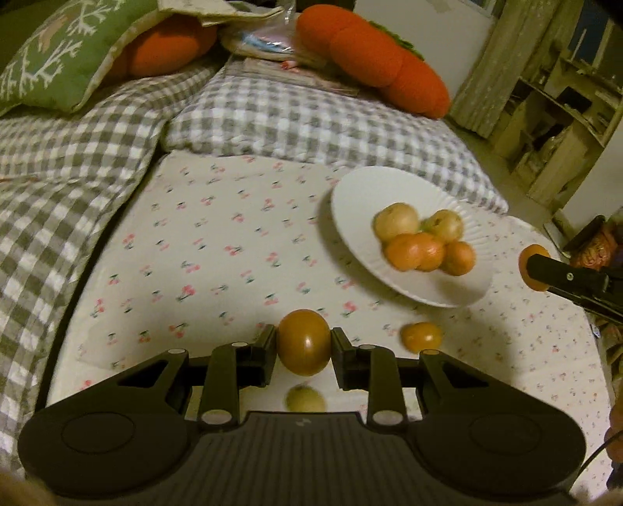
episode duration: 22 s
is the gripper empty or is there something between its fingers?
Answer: There's a round orange-brown fruit between the fingers.
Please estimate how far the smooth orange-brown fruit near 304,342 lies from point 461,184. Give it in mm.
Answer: The distance of the smooth orange-brown fruit near 304,342 from point 461,184 is about 440 mm.
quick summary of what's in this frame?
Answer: A black gripper has a round orange-brown fruit between its fingers over a printed cloth, with a white plate of fruit nearby and checked fabric behind.
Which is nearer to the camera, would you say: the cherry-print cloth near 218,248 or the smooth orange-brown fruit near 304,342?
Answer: Of the cherry-print cloth near 218,248 and the smooth orange-brown fruit near 304,342, the camera is closer to the smooth orange-brown fruit.
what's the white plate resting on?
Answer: The plate is resting on a pale cloth with a small red print.
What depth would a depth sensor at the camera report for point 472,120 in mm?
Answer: Point 472,120 lies at roughly 1793 mm from the camera.
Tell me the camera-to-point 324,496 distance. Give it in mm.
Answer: From where the picture was taken, point 324,496 is about 38 mm away.
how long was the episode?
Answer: 22 s
